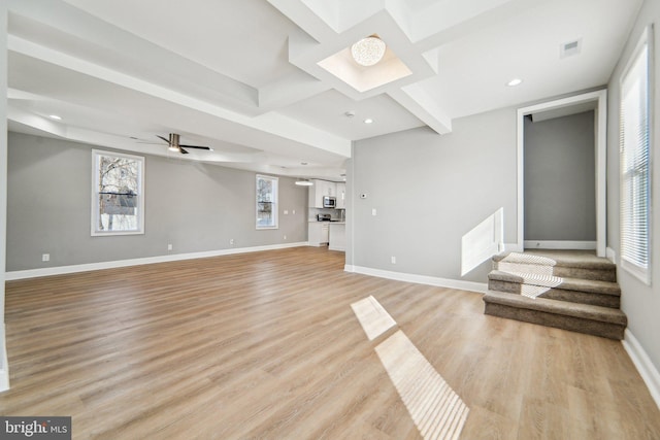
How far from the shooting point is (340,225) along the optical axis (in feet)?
29.1

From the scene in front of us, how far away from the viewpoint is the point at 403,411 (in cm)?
156

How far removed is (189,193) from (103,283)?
3.20 m

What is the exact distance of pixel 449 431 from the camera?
1.41 metres

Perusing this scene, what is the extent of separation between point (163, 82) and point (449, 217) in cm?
428

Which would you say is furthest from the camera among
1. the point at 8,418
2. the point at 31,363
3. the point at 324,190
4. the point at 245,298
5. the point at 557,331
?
the point at 324,190

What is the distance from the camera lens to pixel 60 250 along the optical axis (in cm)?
512

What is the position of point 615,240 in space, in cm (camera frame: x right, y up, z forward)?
(303, -22, 277)

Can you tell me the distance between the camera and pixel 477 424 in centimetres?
147

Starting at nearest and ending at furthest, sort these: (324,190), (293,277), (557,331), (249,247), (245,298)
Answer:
1. (557,331)
2. (245,298)
3. (293,277)
4. (249,247)
5. (324,190)

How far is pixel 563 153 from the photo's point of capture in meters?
4.11

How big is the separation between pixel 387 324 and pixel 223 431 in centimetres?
188

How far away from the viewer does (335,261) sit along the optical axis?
271 inches

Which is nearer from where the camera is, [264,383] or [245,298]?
[264,383]

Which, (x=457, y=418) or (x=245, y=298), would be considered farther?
(x=245, y=298)

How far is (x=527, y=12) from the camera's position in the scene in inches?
79.7

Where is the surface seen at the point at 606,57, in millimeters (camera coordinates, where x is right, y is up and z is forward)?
(2762, 1625, 2605)

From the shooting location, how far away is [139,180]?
6.20 meters

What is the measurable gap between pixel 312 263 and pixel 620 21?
233 inches

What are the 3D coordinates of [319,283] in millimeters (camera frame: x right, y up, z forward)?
(-189, -1116, 4559)

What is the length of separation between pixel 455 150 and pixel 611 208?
1980mm

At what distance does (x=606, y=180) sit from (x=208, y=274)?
6299 mm

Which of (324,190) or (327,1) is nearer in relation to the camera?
(327,1)
